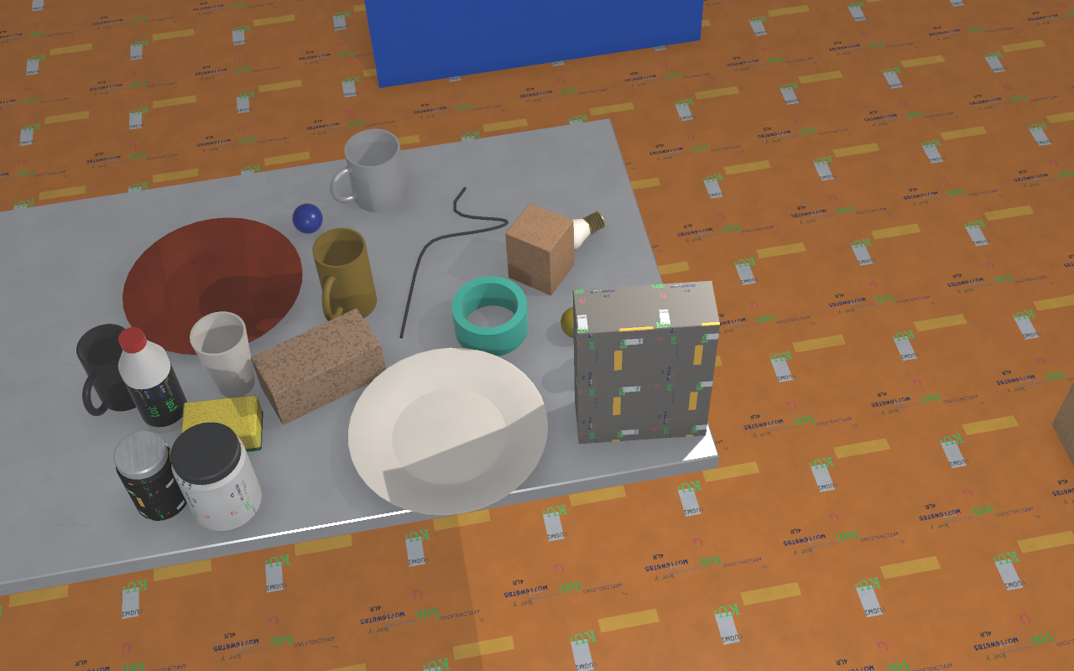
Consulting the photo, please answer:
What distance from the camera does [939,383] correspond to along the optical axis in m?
2.754

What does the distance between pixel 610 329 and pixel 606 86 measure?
2045 millimetres

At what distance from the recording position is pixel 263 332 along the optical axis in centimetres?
171.3

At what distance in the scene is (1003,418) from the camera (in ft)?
8.841

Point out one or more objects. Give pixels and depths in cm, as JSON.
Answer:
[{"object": "bottle", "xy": [151, 382], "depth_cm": 155.5}, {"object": "mug", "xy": [346, 278], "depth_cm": 167.1}]

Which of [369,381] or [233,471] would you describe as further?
[369,381]

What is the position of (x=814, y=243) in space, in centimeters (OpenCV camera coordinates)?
(65.0, -21.6, 301.0)

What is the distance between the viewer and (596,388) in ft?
4.969

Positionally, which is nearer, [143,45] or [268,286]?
[268,286]

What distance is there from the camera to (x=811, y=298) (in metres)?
2.910

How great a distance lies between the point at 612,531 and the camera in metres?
2.561

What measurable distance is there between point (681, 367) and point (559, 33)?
204.7 centimetres

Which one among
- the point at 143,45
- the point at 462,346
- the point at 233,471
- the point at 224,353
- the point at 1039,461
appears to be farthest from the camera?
the point at 143,45

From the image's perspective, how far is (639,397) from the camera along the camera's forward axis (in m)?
1.533

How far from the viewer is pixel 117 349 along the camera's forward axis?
1663 mm

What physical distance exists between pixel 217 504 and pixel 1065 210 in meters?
2.302

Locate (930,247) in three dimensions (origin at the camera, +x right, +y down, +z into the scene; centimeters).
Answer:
(91.6, -20.4, 299.0)

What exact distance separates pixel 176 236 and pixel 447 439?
1.738 ft
